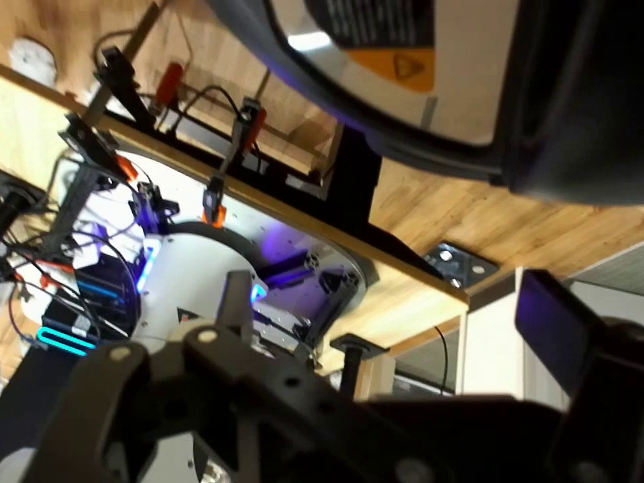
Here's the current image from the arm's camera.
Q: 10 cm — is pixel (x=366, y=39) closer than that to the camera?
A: No
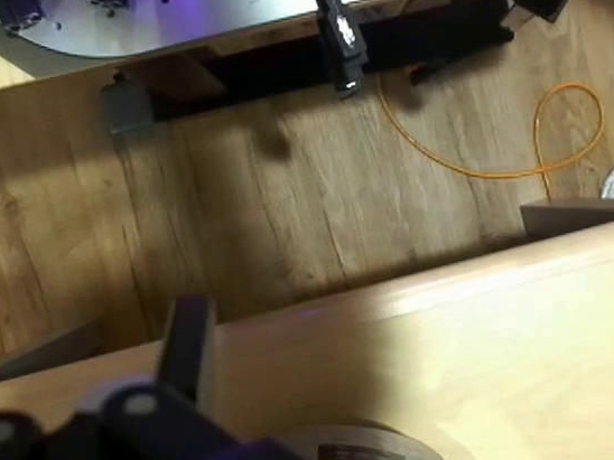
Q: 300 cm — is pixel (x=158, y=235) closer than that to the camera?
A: Yes
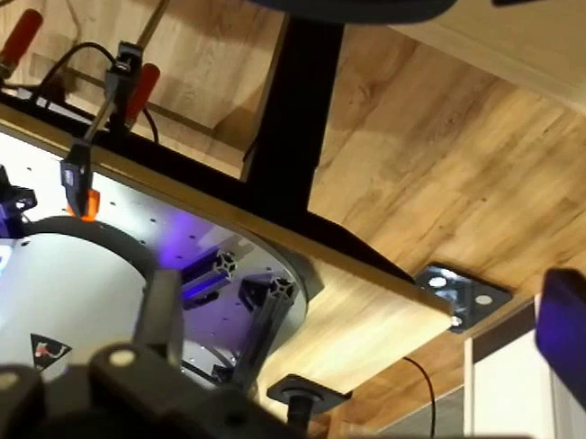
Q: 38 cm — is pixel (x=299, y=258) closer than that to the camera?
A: No
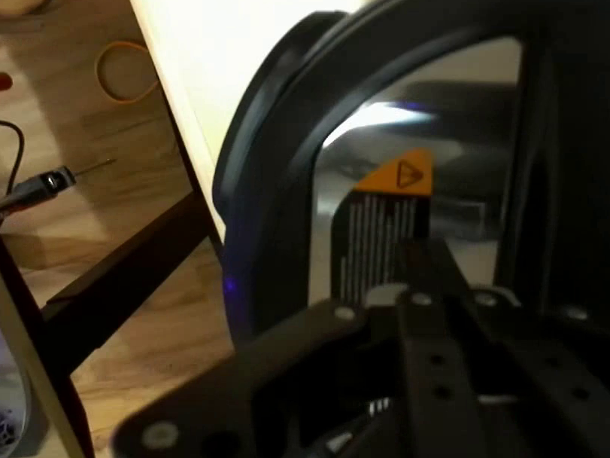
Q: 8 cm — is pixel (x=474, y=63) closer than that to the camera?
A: No
